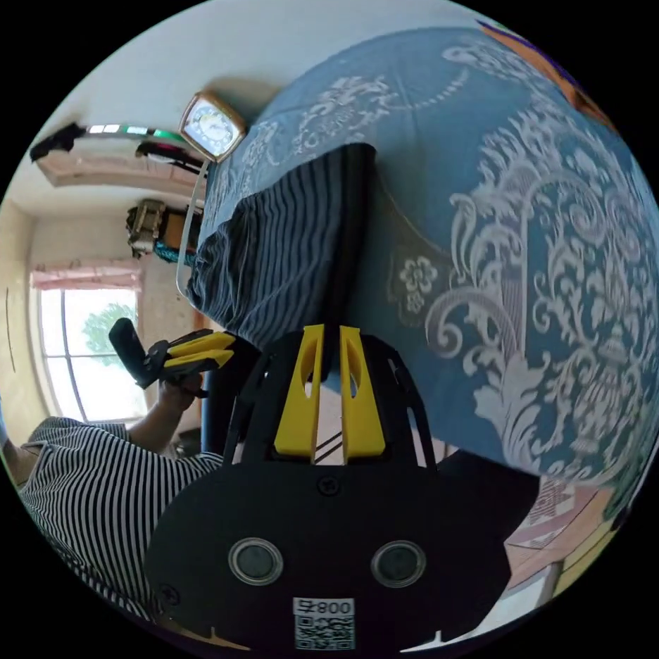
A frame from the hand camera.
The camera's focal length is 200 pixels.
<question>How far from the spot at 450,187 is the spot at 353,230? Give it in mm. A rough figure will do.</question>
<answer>145mm.</answer>
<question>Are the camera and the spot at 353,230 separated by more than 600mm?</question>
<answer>No.</answer>
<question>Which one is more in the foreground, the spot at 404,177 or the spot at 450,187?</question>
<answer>The spot at 450,187.</answer>
